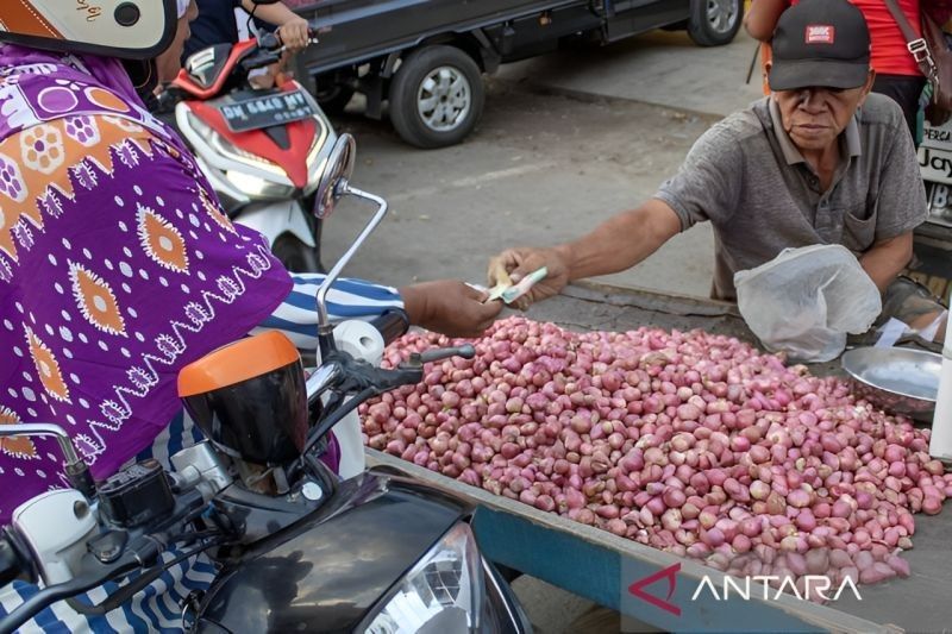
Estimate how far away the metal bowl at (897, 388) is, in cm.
274.4
